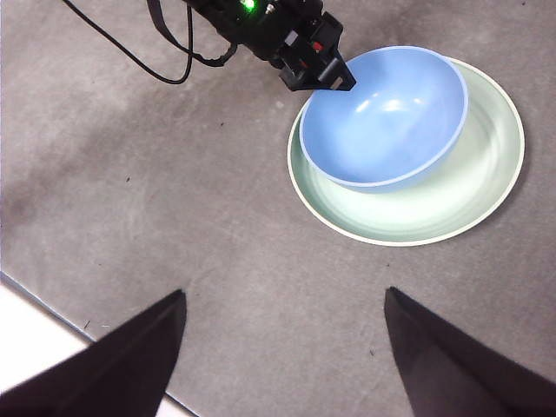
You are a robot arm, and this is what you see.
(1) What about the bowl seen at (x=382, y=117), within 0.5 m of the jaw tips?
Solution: Yes.
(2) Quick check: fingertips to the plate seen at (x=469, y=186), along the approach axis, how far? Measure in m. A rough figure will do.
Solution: Estimated 0.21 m.
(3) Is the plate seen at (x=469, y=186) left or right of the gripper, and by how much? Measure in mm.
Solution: 155 mm to the right or so.
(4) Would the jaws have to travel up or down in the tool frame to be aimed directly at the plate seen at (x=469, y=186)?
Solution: It's down in the gripper's frame.
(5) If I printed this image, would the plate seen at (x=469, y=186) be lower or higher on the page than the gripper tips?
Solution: The plate seen at (x=469, y=186) is higher in the image.
